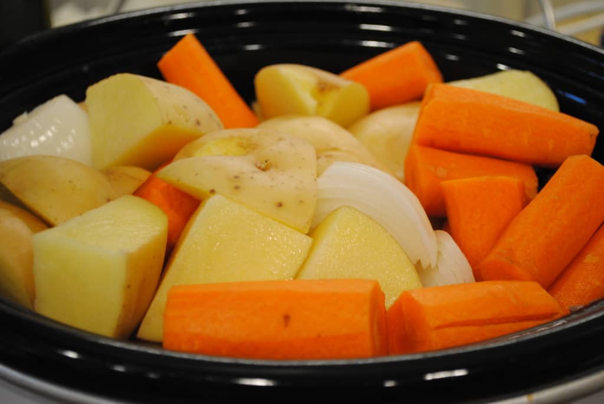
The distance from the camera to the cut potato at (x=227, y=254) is 32.9 cm.
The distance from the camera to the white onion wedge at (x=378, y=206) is 35.2 cm.
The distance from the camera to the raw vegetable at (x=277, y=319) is 29.1 cm.
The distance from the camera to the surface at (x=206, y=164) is 34.7 cm.
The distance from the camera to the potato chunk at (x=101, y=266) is 30.4 cm.
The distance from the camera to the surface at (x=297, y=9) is 50.9 cm.
